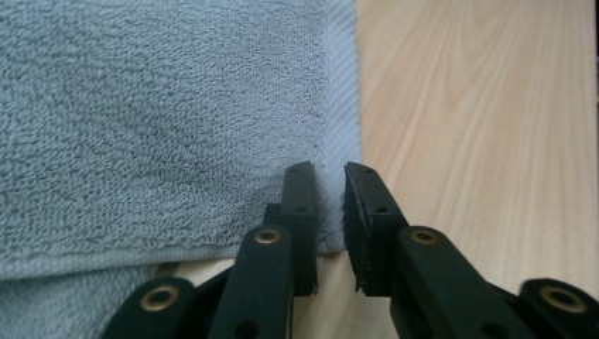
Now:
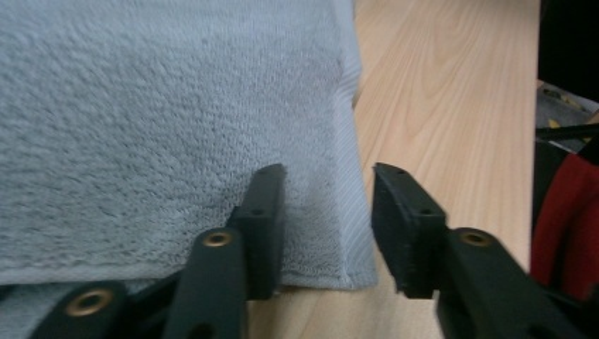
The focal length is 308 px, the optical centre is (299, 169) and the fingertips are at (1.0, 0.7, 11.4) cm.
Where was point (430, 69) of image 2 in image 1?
[470, 30]
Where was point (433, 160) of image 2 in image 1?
[479, 127]
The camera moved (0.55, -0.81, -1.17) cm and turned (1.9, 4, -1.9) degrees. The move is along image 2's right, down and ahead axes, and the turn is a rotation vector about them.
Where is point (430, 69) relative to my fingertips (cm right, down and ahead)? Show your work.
In image 1: (470, 30)
Lens distortion: small, but the shift is too small to rely on once the turn is undone
Depth ≈ 21.8 cm
Right of the camera = (x - centre x) * depth / focal length = (430 - 299) * 21.8 / 308 = 9.3 cm
Down from the camera = (y - centre y) * depth / focal length = (69 - 169) * 21.8 / 308 = -7.1 cm
Offset = (right, down, depth) - fingertips = (9.3, -7.1, 21.8) - (1.0, 0.7, 11.4) = (8.3, -7.8, 10.4) cm
Would closing now pinch that exact spot? no
